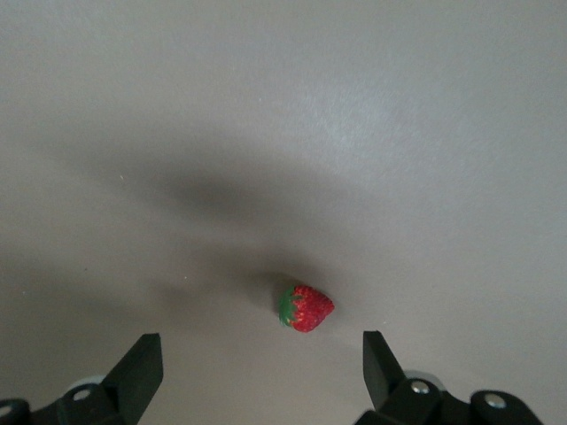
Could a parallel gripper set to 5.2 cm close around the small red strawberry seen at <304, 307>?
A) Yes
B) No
A) Yes
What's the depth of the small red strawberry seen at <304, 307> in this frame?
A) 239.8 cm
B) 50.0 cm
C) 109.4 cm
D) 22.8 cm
D) 22.8 cm
